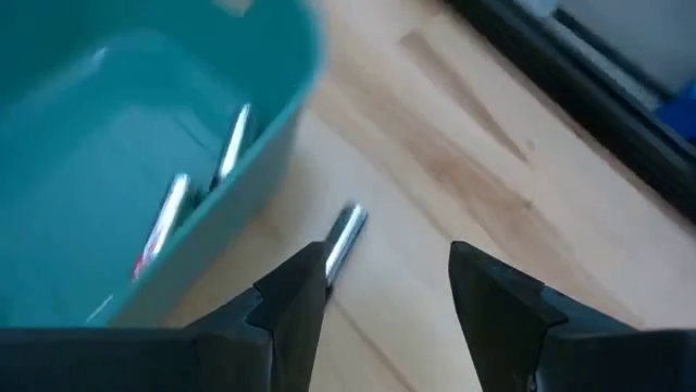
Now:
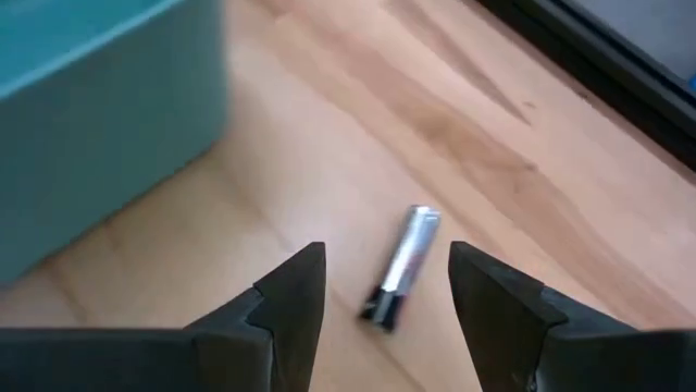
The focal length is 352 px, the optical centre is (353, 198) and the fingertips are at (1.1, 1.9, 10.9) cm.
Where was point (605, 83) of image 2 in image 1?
[599, 124]
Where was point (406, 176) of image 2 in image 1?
[417, 214]
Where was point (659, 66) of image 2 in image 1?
[637, 103]
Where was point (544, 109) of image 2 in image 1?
[542, 148]
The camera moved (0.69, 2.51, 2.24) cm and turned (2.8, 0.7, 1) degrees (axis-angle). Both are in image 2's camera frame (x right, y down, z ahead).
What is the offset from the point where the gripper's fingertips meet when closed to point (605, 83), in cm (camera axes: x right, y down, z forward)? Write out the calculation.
Match in image 1: (599, 124)
Lens distortion: small
Without the rotation = (599, 124) rotated by (-2.8, -0.7, -1) degrees = (589, 138)
Shift in y = 138 - 83 = 55 px
Pixels from centre = 138 - 198 = -60 px
Depth = (focal length × move down - pixels from centre × move ahead) / shift = (352 × 2.51 - (-60) × 2.24) / 55 = (883.52 - (-134.4)) / 55 = 1017.92 / 55 = 18.5 cm
Right of the camera ≈ 13.4 cm
Down from the camera ≈ -6.1 cm
From the fingertips = (right, down, depth) - fingertips = (13.4, -6.1, 18.5) - (1.1, 1.9, 10.9) = (12.3, -8.0, 7.6) cm
If I closed now, would that point be between the fingertips? no
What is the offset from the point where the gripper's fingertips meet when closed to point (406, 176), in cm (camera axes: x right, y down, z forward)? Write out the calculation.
Match in image 1: (417, 214)
Lens distortion: small
Without the rotation = (417, 214) rotated by (-2.8, -0.7, -1) degrees = (413, 230)
Shift in y = 230 - 176 = 54 px
Pixels from centre = 230 - 198 = 32 px
Depth = (focal length × move down - pixels from centre × move ahead) / shift = (352 × 2.51 - 32 × 2.24) / 54 = (883.52 - 71.68) / 54 = 811.84 / 54 = 15.0 cm
Right of the camera = (x - centre x) × depth / focal length = (406 - 353) × 15.0 / 352 = 2.3 cm
Down from the camera = (y - centre y) × depth / focal length = (176 - 198) × 15.0 / 352 = -0.9 cm
From the fingertips = (right, down, depth) - fingertips = (2.3, -0.9, 15.0) - (1.1, 1.9, 10.9) = (1.2, -2.8, 4.1) cm
If I closed now, would that point be between the fingertips? no
